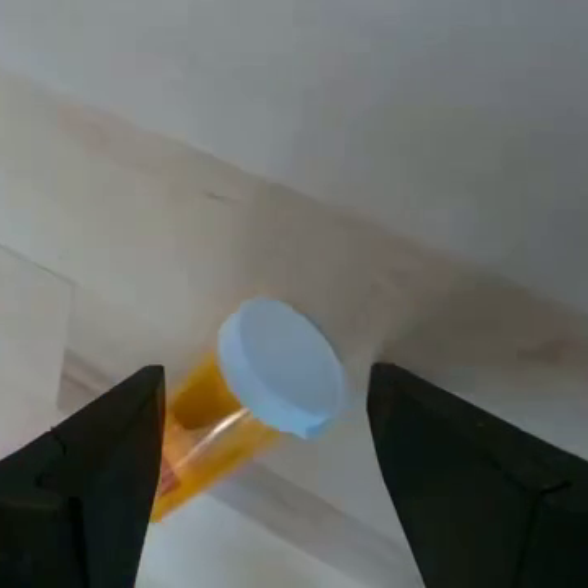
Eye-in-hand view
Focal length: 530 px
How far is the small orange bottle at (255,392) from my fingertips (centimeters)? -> 0.5 centimeters.
